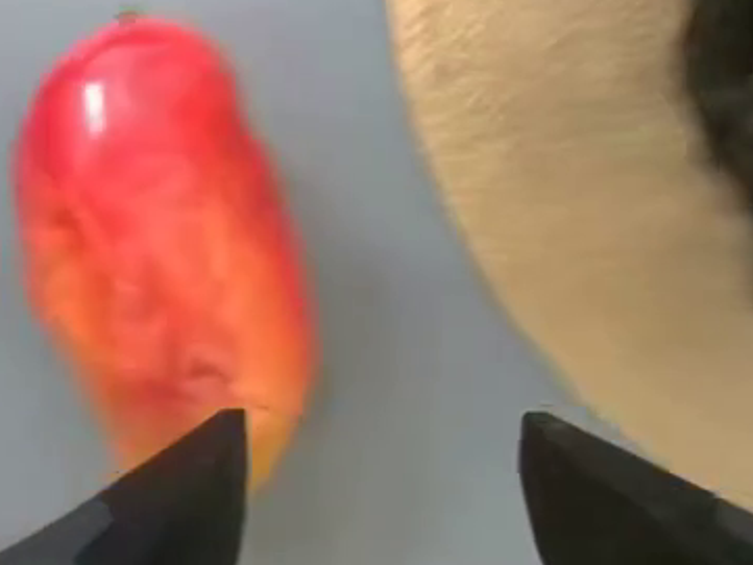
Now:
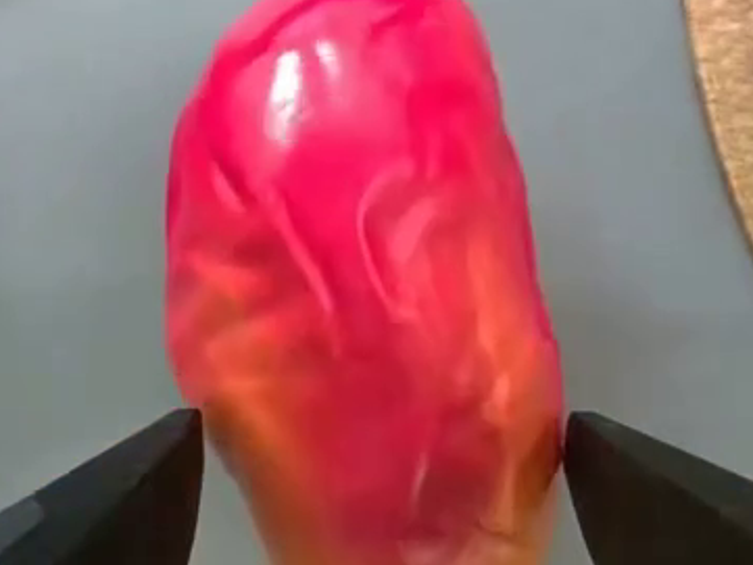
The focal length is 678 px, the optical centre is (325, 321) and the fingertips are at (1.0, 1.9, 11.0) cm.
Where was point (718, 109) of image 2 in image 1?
[418, 108]
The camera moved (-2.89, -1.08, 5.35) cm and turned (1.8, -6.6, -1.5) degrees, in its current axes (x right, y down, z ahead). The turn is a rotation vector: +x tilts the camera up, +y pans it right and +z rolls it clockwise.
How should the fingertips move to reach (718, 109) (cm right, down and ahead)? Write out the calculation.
Match in image 1: (418, 108)
Lens distortion: small
Corrected for the turn = (418, 108) rotated by (-1.8, 6.6, 1.5) degrees = (503, 130)
Parallax in x = 503 − 718 = -215 px
Pixels from centre = 503 − 325 = 178 px
Depth = (focal length × move right − pixels from centre × move ahead) / parallax = (678 × (-2.89) − 178 × 5.35) / (-215) = (-1959.42 − 952.3) / (-215) = -2911.72 / (-215) = 13.5 cm
Right of the camera = (x − centre x) × depth / focal length = (718 − 325) × 13.5 / 678 = 7.8 cm
Down from the camera = (y − centre y) × depth / focal length = (109 − 321) × 13.5 / 678 = -4.2 cm
Offset = (right, down, depth) − fingertips = (7.8, -4.2, 13.5) − (1.0, 1.9, 11.0) = (6.8, -6.1, 2.5) cm
Would the fingertips close on that exact spot? no
